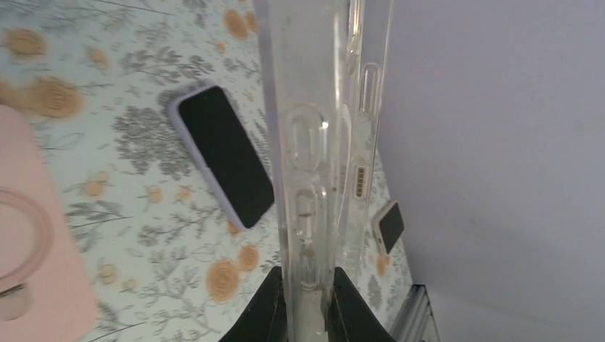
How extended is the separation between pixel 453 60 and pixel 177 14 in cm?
56.0

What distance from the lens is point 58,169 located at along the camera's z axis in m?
0.212

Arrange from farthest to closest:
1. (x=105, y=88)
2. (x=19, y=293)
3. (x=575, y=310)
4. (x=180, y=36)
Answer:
(x=575, y=310), (x=180, y=36), (x=105, y=88), (x=19, y=293)

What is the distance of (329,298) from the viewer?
0.078 m

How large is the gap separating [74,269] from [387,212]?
558 millimetres

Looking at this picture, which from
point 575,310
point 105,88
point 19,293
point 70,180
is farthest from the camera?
point 575,310

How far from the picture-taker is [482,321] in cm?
72.9

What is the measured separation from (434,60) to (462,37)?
0.218 feet

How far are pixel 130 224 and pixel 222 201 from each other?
0.297 feet

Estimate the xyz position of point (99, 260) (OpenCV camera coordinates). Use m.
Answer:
(-0.145, 0.064, 0.221)

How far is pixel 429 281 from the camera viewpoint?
0.774 meters

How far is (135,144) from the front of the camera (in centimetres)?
25.9

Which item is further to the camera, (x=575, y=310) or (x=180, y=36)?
(x=575, y=310)

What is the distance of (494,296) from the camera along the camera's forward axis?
70.4 cm

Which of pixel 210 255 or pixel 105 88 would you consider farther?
pixel 210 255

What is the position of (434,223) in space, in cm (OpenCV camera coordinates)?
(31.3, 12.4, 73.9)

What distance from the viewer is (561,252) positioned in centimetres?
62.2

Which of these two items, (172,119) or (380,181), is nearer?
(172,119)

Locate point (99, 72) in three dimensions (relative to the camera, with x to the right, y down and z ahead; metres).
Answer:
(-0.162, -0.078, 0.246)

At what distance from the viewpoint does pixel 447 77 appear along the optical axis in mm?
663

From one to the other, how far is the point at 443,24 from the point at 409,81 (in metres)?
0.128

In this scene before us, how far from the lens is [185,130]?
0.289 metres

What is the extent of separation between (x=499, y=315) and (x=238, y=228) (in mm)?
695
